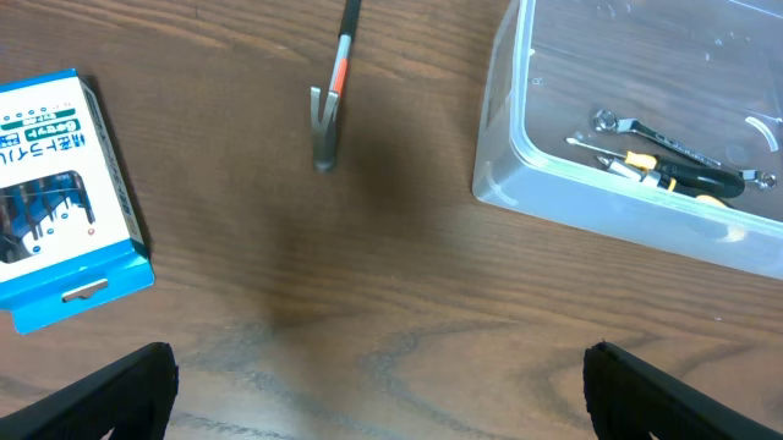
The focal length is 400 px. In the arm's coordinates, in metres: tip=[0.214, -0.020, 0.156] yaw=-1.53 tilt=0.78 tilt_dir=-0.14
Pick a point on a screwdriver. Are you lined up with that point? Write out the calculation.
Screwdriver: at (718, 182)
Going straight down, the gripper lands at: (344, 350)
Gap right in the picture ~ 0.293 m
Gap up in the picture ~ 0.130 m
Picture right, in the arm's axes = (cos(yaw), sin(yaw)) = (cos(-1.53), sin(-1.53)) = (0.041, -0.999)
Picture up, in the arm's axes = (-sin(yaw), cos(yaw)) = (0.999, 0.041)
Move = gap right * picture right + gap up * picture up = 0.293 * (0.041, -0.999) + 0.130 * (0.999, 0.041) = (0.142, -0.287) m
New position = tip + move = (0.214, -0.020) + (0.142, -0.287) = (0.356, -0.307) m
Length of the move = sqrt(0.142**2 + (-0.287)**2) = 0.320 m
Lined up (within 0.02 m)? 0.320 >= 0.02, so no
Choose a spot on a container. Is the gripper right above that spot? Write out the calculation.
Container: at (667, 61)
Going straight down, the gripper lands at: (344, 350)
Gap right in the picture ~ 0.287 m
Gap up in the picture ~ 0.259 m
Picture right, in the arm's axes = (cos(yaw), sin(yaw)) = (cos(-1.53), sin(-1.53)) = (0.041, -0.999)
Picture up, in the arm's axes = (-sin(yaw), cos(yaw)) = (0.999, 0.041)
Move = gap right * picture right + gap up * picture up = 0.287 * (0.041, -0.999) + 0.259 * (0.999, 0.041) = (0.271, -0.276) m
New position = tip + move = (0.214, -0.020) + (0.271, -0.276) = (0.485, -0.296) m
Length of the move = sqrt(0.271**2 + (-0.276)**2) = 0.387 m
Lined up (within 0.02 m)? 0.387 >= 0.02, so no
